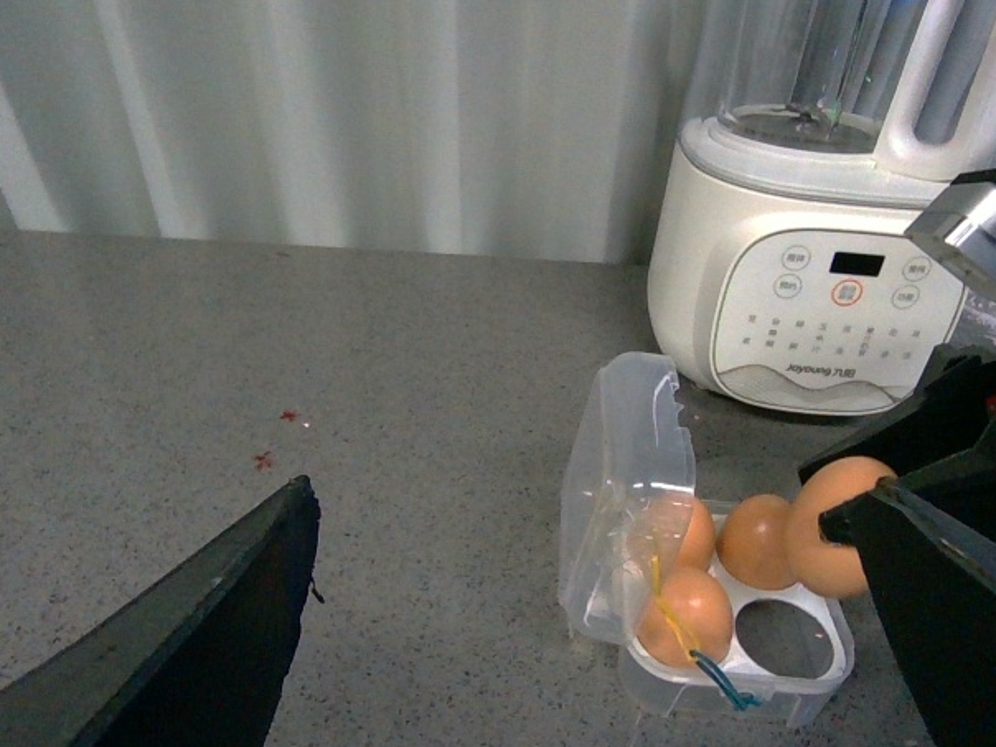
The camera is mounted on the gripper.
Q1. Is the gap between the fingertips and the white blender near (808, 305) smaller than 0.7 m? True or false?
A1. True.

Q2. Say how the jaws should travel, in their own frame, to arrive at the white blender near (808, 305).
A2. 0.172 m right, 0.109 m down, 0.304 m forward.

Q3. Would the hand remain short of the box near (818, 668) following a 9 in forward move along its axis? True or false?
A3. False.

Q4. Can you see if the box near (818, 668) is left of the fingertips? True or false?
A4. False.

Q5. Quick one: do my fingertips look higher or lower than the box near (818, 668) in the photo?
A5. Higher.

